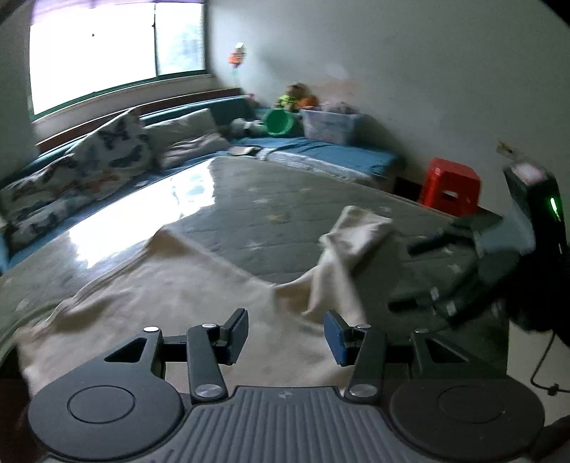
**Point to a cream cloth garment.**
(177, 285)

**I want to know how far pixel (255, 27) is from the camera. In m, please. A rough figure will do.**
~1.8 m

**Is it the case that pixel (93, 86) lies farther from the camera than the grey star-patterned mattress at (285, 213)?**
Yep

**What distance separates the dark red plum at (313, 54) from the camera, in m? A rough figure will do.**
I can't spot any dark red plum.

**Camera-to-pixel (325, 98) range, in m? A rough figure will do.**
~1.9 m

